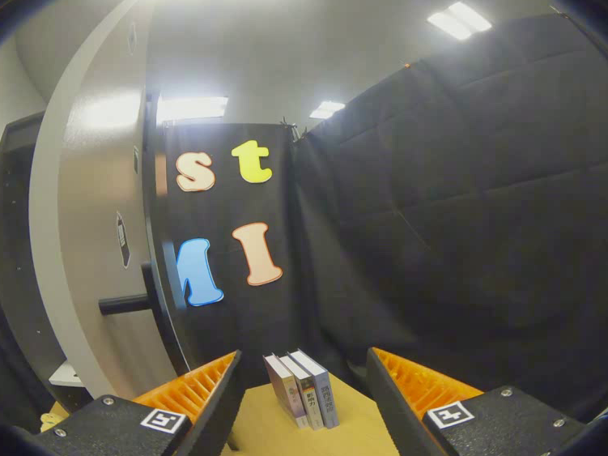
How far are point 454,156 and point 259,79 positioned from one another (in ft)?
8.176

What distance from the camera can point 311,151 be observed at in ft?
4.179

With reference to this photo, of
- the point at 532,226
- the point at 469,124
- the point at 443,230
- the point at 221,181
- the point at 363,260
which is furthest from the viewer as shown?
the point at 221,181

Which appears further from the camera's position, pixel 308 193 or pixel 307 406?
pixel 308 193

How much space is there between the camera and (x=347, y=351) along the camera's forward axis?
1016mm

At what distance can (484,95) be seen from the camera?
19.11 inches

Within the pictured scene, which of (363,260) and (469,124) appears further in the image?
(363,260)

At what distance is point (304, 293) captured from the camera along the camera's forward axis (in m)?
1.179

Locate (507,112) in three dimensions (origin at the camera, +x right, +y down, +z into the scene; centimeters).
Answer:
(49.6, -34.0, 44.5)

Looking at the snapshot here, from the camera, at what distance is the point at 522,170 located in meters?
0.451

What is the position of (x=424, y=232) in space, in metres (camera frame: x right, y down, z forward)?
(0.368, 0.010, 0.752)

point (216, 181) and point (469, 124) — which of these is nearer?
point (469, 124)

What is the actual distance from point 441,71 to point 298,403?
3.584 feet

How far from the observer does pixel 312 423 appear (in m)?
0.476

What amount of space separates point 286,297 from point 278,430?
0.701 meters

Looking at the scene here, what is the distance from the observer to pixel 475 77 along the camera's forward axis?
48.7 cm

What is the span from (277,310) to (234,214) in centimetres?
54.0

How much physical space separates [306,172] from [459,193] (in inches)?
31.63

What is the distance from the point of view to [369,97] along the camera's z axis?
868mm

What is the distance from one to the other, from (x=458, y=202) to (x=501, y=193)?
0.137 metres

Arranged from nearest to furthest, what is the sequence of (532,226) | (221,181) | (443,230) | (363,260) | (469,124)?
(532,226) < (469,124) < (443,230) < (363,260) < (221,181)

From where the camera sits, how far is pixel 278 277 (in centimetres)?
116.8

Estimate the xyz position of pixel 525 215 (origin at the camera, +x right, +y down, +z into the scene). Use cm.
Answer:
(51.9, -4.3, 46.4)
